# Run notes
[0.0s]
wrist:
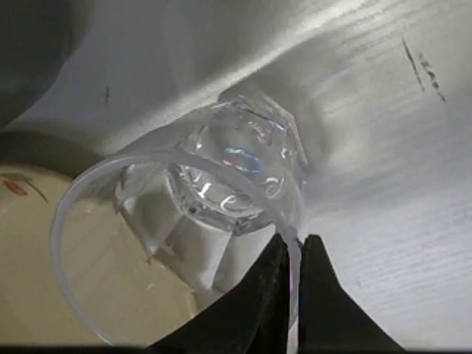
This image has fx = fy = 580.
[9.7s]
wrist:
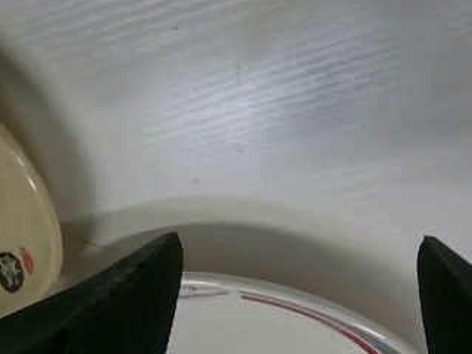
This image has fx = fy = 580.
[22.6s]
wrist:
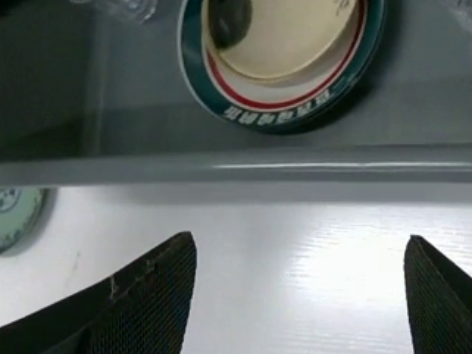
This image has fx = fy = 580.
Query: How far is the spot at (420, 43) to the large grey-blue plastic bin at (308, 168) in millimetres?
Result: 188
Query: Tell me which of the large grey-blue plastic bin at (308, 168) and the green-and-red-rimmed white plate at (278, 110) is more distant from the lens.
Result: green-and-red-rimmed white plate
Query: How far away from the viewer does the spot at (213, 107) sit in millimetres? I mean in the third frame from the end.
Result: 210
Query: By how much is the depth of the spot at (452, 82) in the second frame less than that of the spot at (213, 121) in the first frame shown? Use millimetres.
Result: 46
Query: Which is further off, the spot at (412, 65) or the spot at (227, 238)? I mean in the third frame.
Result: spot at (227, 238)
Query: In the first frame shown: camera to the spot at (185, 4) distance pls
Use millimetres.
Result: 199
